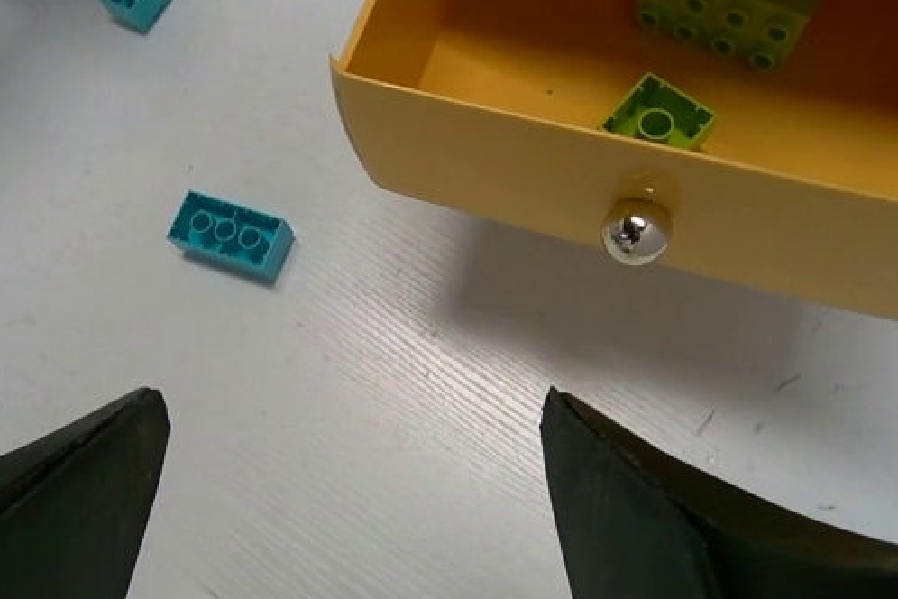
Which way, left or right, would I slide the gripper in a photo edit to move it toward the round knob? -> right
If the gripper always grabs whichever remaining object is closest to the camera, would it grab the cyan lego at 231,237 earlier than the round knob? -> no
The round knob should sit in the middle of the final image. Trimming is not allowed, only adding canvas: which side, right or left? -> right
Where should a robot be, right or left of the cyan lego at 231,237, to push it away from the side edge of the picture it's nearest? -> left
